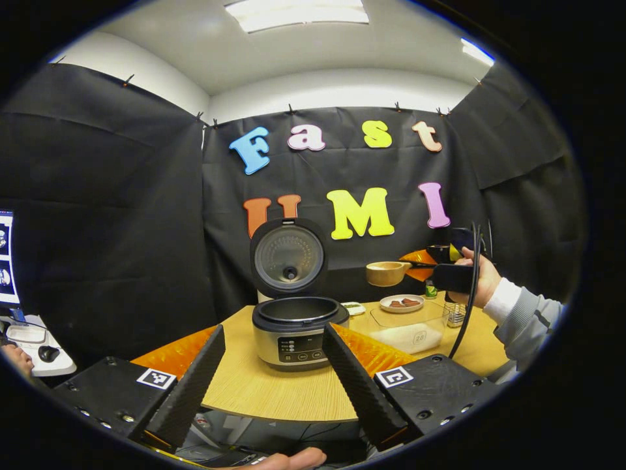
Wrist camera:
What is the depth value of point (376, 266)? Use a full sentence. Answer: The camera sees point (376, 266) at a depth of 396 mm.
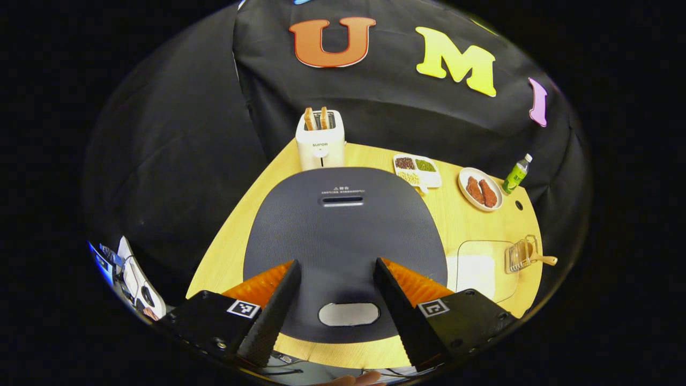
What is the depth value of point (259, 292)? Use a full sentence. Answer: The camera sees point (259, 292) at a depth of 84 mm.
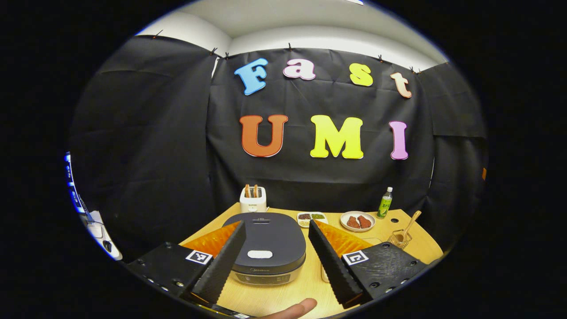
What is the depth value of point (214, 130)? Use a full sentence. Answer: The camera sees point (214, 130) at a depth of 881 mm.
